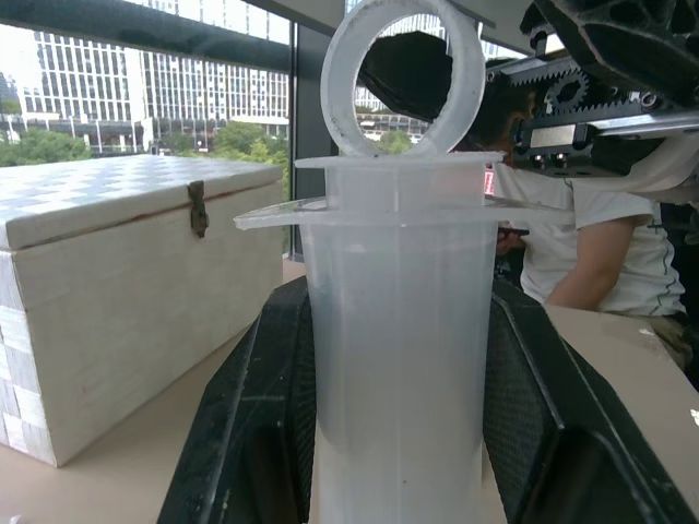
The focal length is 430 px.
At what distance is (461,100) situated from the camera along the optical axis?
0.077 metres

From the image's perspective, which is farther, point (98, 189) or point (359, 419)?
point (98, 189)

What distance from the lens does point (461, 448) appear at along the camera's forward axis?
0.082 m

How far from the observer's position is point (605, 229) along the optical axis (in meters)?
0.878

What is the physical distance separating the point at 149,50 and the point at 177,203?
51.7 cm

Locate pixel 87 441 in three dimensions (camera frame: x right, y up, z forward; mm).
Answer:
(-186, -129, 301)

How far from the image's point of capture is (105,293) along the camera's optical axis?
0.294 metres

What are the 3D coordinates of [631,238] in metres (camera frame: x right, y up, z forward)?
(0.629, 0.047, 0.955)

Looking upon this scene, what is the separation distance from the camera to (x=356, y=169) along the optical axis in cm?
7.1

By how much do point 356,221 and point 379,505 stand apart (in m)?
0.056

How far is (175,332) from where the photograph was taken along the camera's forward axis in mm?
367

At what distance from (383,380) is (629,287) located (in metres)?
1.099

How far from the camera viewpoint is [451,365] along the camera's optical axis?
0.076 metres

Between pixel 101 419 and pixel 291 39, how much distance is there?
865mm

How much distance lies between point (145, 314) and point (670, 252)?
108.5cm

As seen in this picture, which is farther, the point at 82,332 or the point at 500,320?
the point at 82,332

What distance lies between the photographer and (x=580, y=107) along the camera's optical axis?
13.4 centimetres

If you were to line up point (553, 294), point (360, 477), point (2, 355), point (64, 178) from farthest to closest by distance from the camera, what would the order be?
1. point (553, 294)
2. point (64, 178)
3. point (2, 355)
4. point (360, 477)

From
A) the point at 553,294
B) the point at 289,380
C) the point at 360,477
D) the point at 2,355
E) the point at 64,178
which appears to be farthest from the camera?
the point at 553,294

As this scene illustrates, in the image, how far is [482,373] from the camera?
8.0 centimetres

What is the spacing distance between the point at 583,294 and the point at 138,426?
0.891 meters

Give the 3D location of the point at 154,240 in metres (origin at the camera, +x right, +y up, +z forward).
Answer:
(-0.148, 0.015, 0.325)

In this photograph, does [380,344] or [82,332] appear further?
[82,332]
